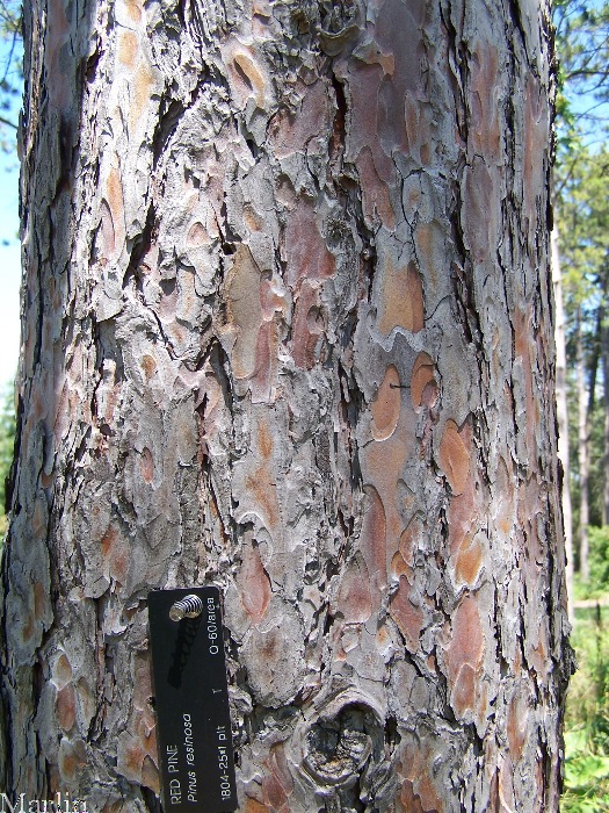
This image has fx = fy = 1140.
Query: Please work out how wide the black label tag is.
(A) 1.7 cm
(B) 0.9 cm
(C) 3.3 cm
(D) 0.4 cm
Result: (C)
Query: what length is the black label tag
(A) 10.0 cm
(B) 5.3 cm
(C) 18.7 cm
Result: (A)
